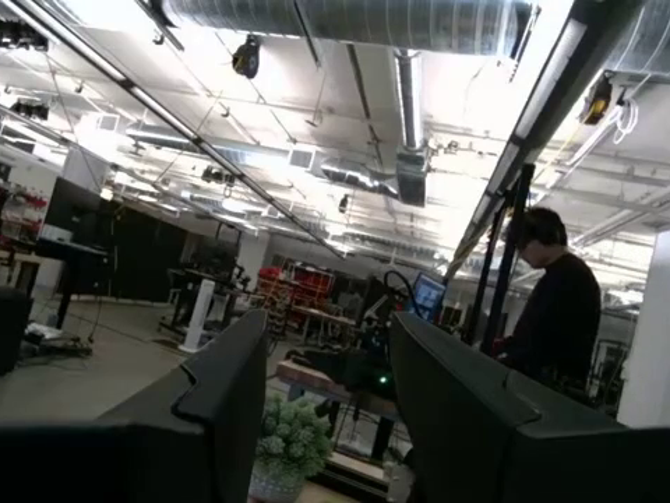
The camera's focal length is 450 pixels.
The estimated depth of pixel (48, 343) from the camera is 3.90 metres.
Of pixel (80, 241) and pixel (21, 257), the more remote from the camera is pixel (80, 241).
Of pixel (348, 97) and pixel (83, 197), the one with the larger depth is pixel (83, 197).
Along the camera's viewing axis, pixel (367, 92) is 3.51 metres out.
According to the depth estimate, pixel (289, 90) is 3.71 metres from the camera.
